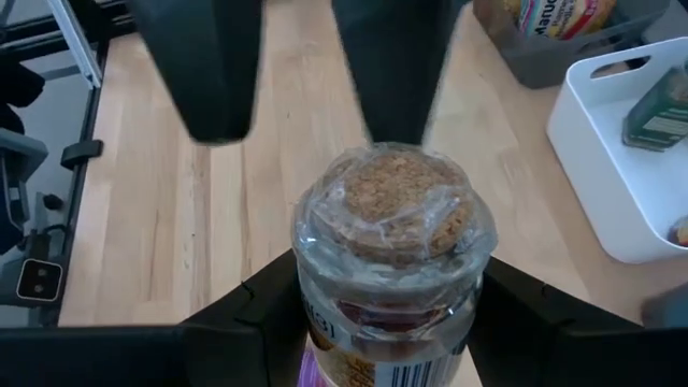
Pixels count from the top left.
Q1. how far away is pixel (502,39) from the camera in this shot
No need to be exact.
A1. 44 centimeters

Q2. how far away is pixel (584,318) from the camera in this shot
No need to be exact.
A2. 6 centimeters

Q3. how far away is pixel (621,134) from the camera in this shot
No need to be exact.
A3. 38 centimeters

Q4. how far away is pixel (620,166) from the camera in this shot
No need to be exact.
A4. 37 centimeters

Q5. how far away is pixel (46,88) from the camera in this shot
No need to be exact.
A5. 113 centimeters

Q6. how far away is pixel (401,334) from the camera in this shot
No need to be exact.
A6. 6 centimeters

